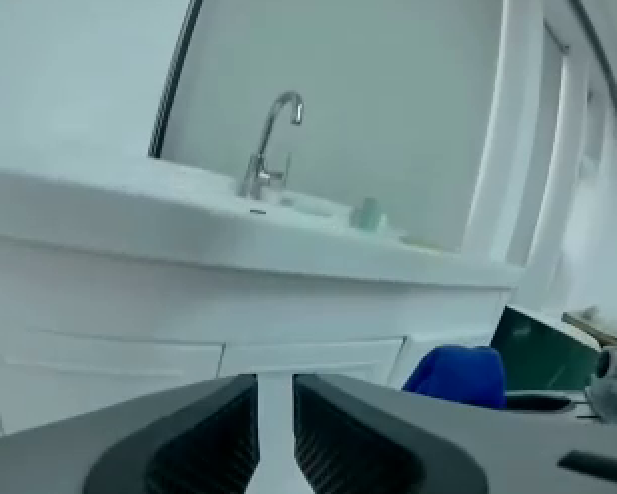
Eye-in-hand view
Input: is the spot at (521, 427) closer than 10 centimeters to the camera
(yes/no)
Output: Yes
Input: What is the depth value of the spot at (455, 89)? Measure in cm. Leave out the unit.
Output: 130.2
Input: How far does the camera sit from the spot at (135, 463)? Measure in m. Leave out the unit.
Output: 0.052
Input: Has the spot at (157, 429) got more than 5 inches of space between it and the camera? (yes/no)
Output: No
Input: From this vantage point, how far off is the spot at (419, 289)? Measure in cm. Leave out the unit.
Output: 46.3
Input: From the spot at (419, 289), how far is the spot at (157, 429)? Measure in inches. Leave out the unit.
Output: 17.7
